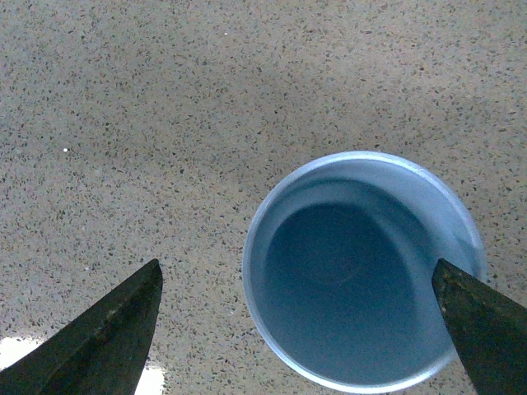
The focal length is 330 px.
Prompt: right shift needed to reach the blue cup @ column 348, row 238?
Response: yes

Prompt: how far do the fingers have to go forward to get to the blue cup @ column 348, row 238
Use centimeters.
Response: 9.4 centimeters

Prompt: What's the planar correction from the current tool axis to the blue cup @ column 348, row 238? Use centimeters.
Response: right 4.6 centimeters, down 5.6 centimeters

